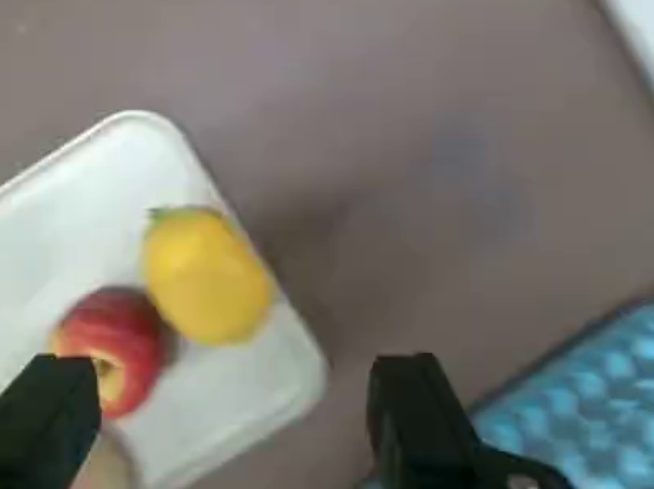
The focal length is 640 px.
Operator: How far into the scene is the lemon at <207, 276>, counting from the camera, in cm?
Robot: About 34.6 centimeters
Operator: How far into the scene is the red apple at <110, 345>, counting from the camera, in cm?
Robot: About 34.8 centimeters
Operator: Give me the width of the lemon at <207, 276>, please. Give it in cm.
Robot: About 6.8 centimeters
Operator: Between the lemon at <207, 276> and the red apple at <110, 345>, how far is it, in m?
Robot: About 0.066 meters
